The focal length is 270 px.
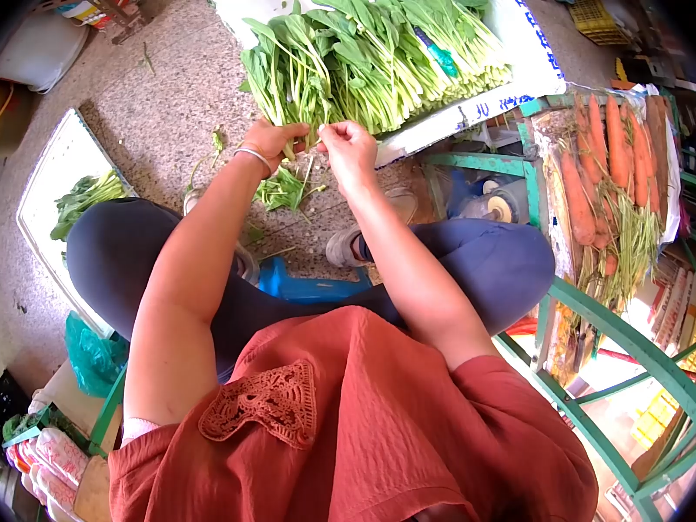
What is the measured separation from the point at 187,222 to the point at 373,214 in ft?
0.69

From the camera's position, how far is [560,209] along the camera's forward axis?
30.9cm

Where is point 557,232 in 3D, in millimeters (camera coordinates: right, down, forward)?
(345, -51, 340)

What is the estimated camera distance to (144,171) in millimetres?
490

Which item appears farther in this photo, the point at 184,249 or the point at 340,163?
the point at 340,163

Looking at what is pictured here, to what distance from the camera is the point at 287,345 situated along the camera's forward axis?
24.4cm

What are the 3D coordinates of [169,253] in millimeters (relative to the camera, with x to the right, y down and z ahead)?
(-166, -9, 209)

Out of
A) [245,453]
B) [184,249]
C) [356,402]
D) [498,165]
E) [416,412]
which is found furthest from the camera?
[498,165]

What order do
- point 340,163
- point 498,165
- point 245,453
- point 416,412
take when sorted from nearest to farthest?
1. point 245,453
2. point 416,412
3. point 340,163
4. point 498,165

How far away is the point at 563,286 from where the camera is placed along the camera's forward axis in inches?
12.82

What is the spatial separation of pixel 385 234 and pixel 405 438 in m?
0.23

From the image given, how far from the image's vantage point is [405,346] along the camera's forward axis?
9.29 inches

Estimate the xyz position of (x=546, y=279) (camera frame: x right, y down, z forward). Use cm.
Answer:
(28.2, 2.2, 30.3)

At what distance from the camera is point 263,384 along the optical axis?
188mm

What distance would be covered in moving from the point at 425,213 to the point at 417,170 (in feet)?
0.39

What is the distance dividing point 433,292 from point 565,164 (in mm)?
290

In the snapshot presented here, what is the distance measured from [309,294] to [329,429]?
1.183 feet

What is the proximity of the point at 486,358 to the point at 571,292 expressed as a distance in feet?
0.80

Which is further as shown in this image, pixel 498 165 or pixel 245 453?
pixel 498 165

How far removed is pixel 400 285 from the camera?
0.32m

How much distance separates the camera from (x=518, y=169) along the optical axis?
1.089 feet

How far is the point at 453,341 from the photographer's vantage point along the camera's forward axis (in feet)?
0.87
